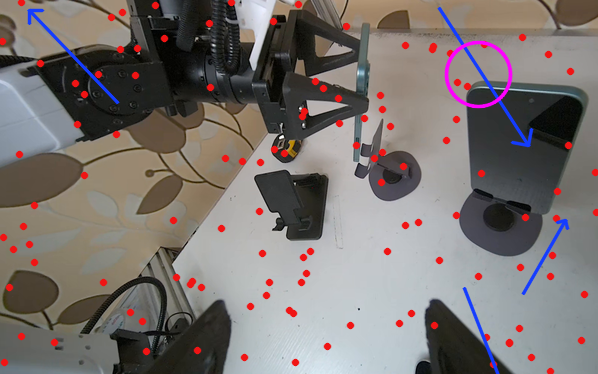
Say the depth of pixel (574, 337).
About 22.2 cm.
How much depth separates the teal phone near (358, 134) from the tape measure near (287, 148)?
About 26.1 cm.
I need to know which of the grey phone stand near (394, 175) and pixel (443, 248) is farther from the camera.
The grey phone stand near (394, 175).
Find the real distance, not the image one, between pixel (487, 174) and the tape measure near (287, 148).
About 37.0 cm.
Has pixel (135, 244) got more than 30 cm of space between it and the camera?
Yes.
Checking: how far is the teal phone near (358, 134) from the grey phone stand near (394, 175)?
About 15.6 cm.
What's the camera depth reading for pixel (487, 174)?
About 23.6 cm.
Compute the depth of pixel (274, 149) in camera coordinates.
About 55.5 cm.
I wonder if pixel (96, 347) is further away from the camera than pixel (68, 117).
Yes.
